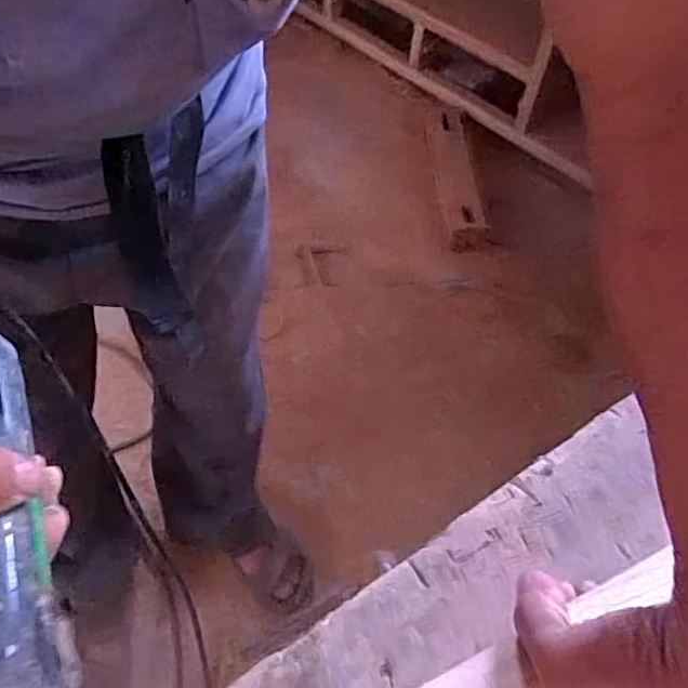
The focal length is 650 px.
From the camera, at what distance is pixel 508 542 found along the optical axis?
0.454m

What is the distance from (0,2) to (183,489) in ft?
3.187

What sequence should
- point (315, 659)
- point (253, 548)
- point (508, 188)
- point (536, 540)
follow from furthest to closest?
point (508, 188), point (253, 548), point (536, 540), point (315, 659)

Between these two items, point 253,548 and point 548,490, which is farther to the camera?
point 253,548

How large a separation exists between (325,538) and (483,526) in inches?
30.19

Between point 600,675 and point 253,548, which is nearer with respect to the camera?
point 600,675

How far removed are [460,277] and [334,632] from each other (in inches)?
51.54

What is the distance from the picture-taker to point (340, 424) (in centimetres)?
132.9

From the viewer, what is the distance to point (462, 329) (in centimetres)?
153.3

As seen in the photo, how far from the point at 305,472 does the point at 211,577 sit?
0.278m

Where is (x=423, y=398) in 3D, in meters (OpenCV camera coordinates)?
(0.168, 0.117, 1.407)

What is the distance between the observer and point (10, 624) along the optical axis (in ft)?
0.789

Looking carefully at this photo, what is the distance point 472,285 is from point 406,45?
92.9 centimetres

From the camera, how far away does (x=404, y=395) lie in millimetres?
1407

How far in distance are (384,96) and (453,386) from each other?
3.360ft

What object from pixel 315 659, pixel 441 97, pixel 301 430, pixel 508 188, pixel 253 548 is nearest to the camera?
pixel 315 659

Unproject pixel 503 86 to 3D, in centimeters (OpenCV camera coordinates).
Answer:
(45.5, -74.2, 190.9)

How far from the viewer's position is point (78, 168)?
1.438ft

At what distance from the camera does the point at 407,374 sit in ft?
4.701

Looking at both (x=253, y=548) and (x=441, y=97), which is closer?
(x=253, y=548)

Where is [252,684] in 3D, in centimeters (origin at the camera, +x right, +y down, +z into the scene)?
(-5.5, 20.2, 38.4)

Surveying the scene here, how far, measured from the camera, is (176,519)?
107.7cm

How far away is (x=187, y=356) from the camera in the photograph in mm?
625
